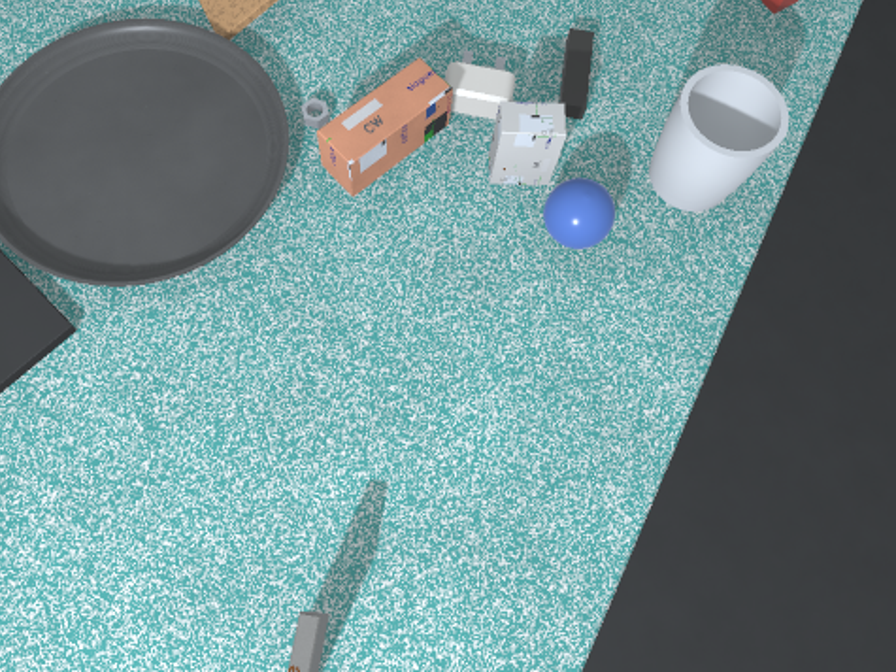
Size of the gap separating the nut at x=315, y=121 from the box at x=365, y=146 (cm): 2.2
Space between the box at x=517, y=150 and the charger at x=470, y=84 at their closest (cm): 2.4
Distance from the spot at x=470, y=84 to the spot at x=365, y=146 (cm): 8.9
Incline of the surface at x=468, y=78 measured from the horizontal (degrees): 0
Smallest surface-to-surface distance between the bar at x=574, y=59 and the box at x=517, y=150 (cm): 3.3
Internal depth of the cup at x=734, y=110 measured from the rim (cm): 7.1
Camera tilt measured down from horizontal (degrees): 71
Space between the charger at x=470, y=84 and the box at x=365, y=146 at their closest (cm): 0.4
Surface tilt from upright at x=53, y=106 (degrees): 90
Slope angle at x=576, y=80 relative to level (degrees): 0
